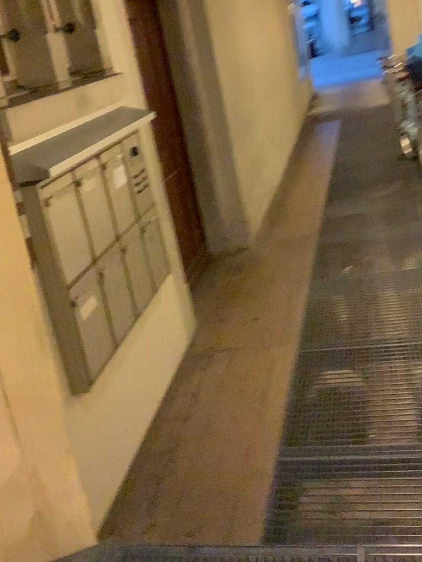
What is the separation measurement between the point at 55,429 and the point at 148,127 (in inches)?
71.7

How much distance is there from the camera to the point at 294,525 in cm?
246

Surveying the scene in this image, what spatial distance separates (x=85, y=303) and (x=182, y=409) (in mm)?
1004

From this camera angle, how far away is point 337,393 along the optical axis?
347cm

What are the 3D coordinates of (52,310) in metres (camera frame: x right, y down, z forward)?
(-0.57, 0.10, 2.51)

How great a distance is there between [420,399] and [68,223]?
5.84 feet

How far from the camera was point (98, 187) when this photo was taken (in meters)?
2.91

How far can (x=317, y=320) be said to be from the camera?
14.1 ft

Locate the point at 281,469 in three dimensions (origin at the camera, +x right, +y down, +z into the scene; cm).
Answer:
(29, 77, 298)

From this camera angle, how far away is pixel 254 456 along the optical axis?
3104mm

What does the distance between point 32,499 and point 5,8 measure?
6.23 feet

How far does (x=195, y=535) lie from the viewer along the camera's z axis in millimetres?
2683

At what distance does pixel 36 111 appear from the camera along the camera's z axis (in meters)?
2.65

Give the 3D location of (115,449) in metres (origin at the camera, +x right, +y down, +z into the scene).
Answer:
(-0.40, 0.69, 2.96)

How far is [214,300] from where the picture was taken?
4.75m

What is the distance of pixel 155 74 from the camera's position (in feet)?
15.8

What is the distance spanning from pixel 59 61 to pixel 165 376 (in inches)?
67.1
